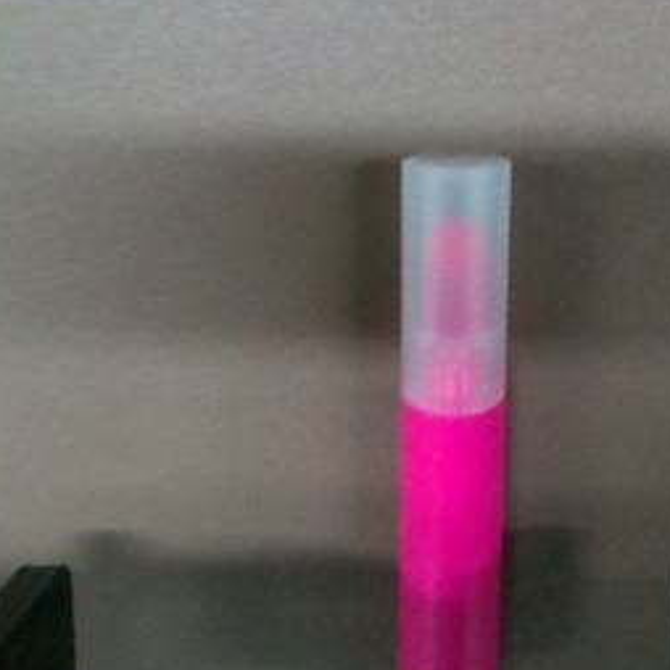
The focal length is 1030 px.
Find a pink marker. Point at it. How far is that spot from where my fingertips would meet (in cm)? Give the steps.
Where the fingertips would meet: at (376, 593), depth: about 16.4 cm
Pink marker: at (455, 462), depth: about 14.6 cm
Ahead = object depth - fingertip depth = 14.6 - 16.4 = -1.8 cm
Right of the fingertips: about 1.2 cm
Down from the fingertips: about -2.6 cm
Distance = sqrt(ahead^2 + right^2 + down^2) = sqrt((-1.8)^2 + 1.2^2 + (-2.6)^2) = 3.4 cm
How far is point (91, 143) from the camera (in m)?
0.14
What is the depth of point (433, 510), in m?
0.15
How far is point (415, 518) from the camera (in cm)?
14.9
